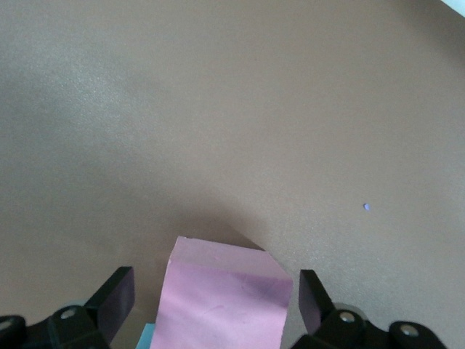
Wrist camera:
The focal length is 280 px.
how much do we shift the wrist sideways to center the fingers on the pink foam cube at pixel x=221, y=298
Right 0.004 meters
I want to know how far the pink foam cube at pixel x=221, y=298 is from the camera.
Approx. 0.135 meters
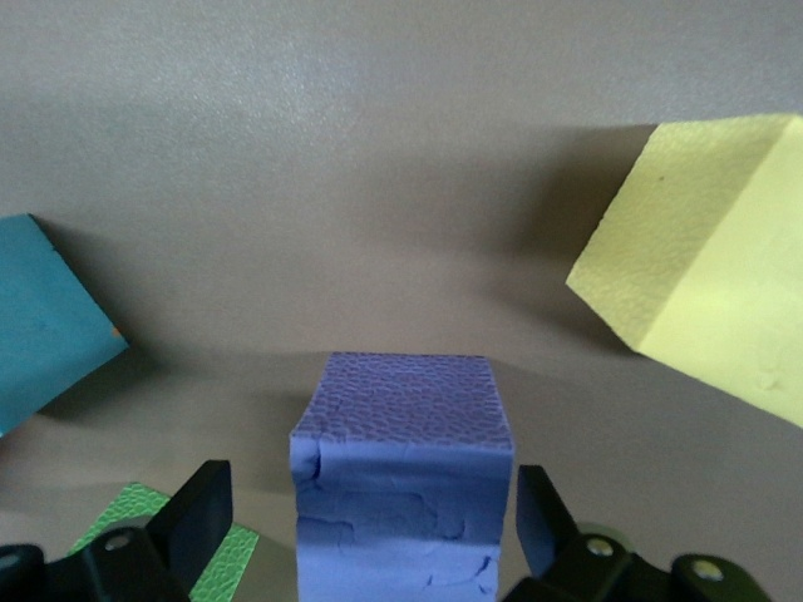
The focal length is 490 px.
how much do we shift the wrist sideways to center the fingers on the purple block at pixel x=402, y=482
Right 0.009 meters
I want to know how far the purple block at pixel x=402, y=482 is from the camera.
Approx. 0.129 meters
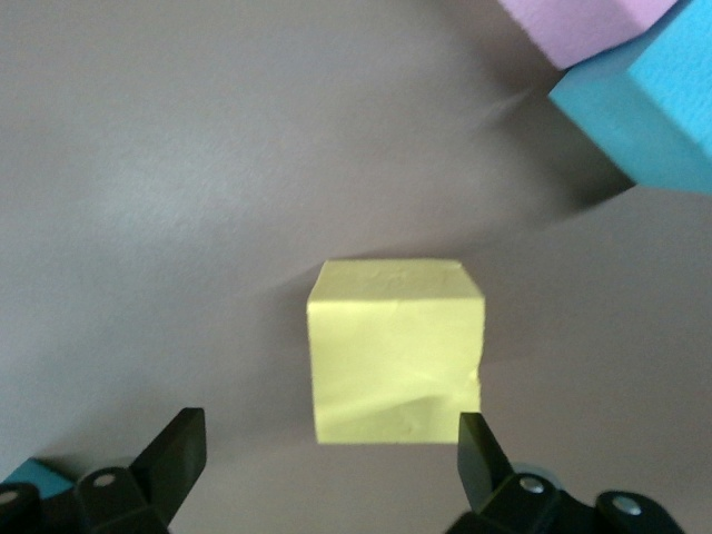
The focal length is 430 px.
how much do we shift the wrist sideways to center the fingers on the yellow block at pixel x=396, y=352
Right 0.024 meters
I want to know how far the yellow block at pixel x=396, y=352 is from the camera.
Approx. 0.155 meters
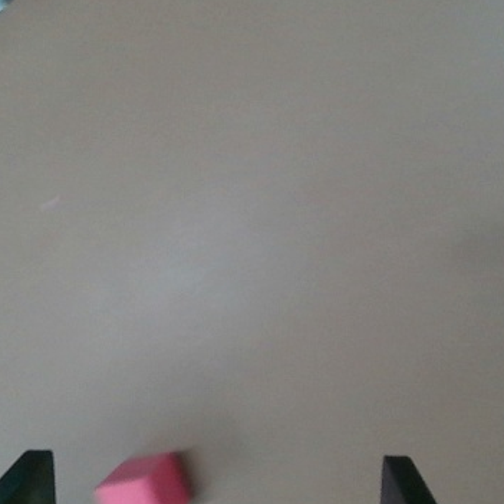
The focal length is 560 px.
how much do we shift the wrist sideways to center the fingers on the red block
Left 0.096 meters
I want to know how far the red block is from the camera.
Approx. 0.532 meters
